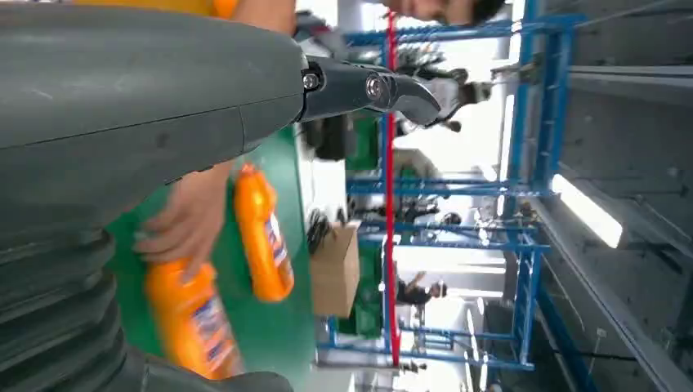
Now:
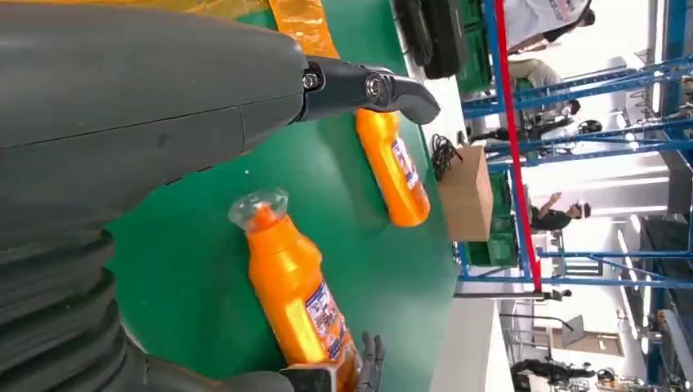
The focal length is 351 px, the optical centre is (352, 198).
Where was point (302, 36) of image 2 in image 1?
hidden
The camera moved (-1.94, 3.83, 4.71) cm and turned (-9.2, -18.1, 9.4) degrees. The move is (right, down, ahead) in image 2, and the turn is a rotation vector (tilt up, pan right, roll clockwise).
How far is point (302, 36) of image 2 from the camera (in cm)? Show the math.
In image 1: hidden, so can't triangulate
Depth ≈ 47.0 cm
